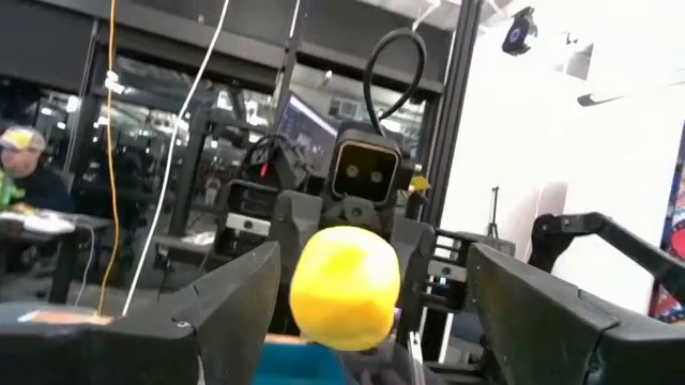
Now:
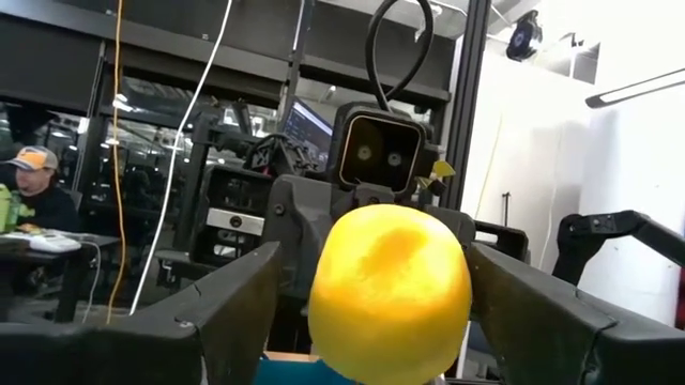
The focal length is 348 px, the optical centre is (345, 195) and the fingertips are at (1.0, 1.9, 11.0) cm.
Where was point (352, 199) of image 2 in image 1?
[341, 209]
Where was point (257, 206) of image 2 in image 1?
[265, 211]
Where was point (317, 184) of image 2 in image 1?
[311, 199]
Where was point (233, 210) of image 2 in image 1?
[246, 214]
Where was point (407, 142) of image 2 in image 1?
[386, 163]
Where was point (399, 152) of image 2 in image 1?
[380, 171]
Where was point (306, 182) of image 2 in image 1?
[303, 197]
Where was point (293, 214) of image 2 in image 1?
[291, 223]
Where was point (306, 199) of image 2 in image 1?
[301, 212]
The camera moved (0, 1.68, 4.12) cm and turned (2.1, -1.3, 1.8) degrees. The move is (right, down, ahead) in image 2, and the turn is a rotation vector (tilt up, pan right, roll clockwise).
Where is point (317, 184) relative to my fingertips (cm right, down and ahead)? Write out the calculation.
Match in image 1: (311, 199)
Lens distortion: small
Corrected for the turn = (311, 199) rotated by (-2.1, 1.3, -1.8) degrees = (319, 213)
Shift in y = 213 - 184 = 29 px
Pixels from centre = 213 - 195 = 18 px
Depth = (focal length × move down - pixels from centre × move ahead) / shift = (348 × 1.68 - 18 × 4.12) / 29 = (584.64 - 74.16) / 29 = 510.48 / 29 = 17.6 cm
Right of the camera = (x - centre x) × depth / focal length = (317 - 345) × 17.6 / 348 = -1.4 cm
Down from the camera = (y - centre y) × depth / focal length = (184 - 195) × 17.6 / 348 = -0.6 cm
From the fingertips = (right, down, depth) - fingertips = (-1.4, -0.6, 17.6) - (1.0, 1.9, 11.0) = (-2.4, -2.5, 6.6) cm
Between the fingers? no
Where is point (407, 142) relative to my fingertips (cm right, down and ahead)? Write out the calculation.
Match in image 1: (386, 163)
Lens distortion: small
Corrected for the turn = (386, 163) rotated by (-2.1, 1.3, -1.8) degrees = (393, 174)
Shift in y = 174 - 142 = 32 px
Pixels from centre = 174 - 195 = -21 px
Depth = (focal length × move down - pixels from centre × move ahead) / shift = (348 × 1.68 - (-21) × 4.12) / 32 = (584.64 - (-86.52)) / 32 = 671.16 / 32 = 21.0 cm
Right of the camera = (x - centre x) × depth / focal length = (407 - 345) × 21.0 / 348 = 3.7 cm
Down from the camera = (y - centre y) × depth / focal length = (142 - 195) × 21.0 / 348 = -3.2 cm
From the fingertips = (right, down, depth) - fingertips = (3.7, -3.2, 21.0) - (1.0, 1.9, 11.0) = (2.7, -5.1, 10.0) cm
Between the fingers? no
